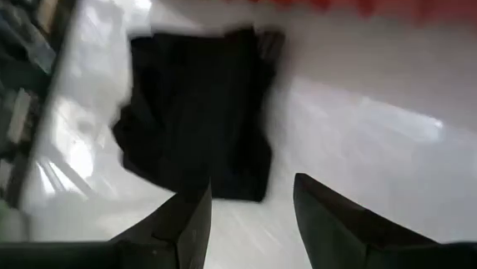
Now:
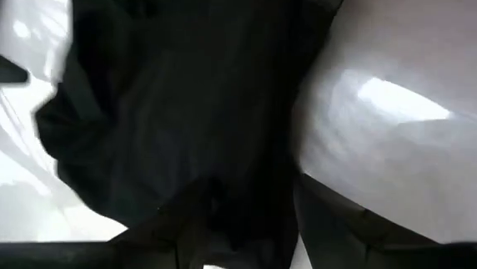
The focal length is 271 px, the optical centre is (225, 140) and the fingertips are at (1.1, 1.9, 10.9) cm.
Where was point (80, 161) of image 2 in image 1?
[140, 154]
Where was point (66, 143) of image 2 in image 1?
[132, 143]
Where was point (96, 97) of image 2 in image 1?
[151, 116]
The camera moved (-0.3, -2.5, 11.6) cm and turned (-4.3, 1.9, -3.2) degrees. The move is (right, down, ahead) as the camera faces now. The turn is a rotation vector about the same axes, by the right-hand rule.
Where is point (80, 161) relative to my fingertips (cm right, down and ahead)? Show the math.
In image 1: (140, 154)
Lens distortion: small
Without the rotation = (140, 154) rotated by (4.3, -1.9, 3.2) degrees = (130, 129)
Disparity in x = 130 - 80 = 50 px
Pixels from centre = 130 - 225 = -95 px
Depth = (focal length * move right - pixels from centre * move ahead) / disparity = (271 * (-0.3) - (-95) * 11.6) / 50 = (-81.3 - (-1102)) / 50 = 1020.7 / 50 = 20.4 cm
Right of the camera = (x - centre x) * depth / focal length = (80 - 225) * 20.4 / 271 = -10.9 cm
Down from the camera = (y - centre y) * depth / focal length = (161 - 140) * 20.4 / 271 = 1.6 cm
From the fingertips = (right, down, depth) - fingertips = (-10.9, 1.6, 20.4) - (1.1, 1.9, 10.9) = (-12.0, -0.3, 9.5) cm
Would closing now pinch that exact spot? no
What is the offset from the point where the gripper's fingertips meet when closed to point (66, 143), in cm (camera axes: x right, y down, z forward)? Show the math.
In image 1: (132, 143)
Lens distortion: small
Without the rotation = (132, 143) rotated by (4.3, -1.9, 3.2) degrees = (122, 117)
Disparity in x = 122 - 66 = 56 px
Pixels from centre = 122 - 225 = -103 px
Depth = (focal length * move right - pixels from centre * move ahead) / disparity = (271 * (-0.3) - (-103) * 11.6) / 56 = (-81.3 - (-1194.8)) / 56 = 1113.5 / 56 = 19.9 cm
Right of the camera ≈ -11.9 cm
Down from the camera ≈ 0.2 cm
From the fingertips = (right, down, depth) - fingertips = (-11.9, 0.2, 19.9) - (1.1, 1.9, 10.9) = (-13.0, -1.7, 9.0) cm
Would closing now pinch that exact spot? no
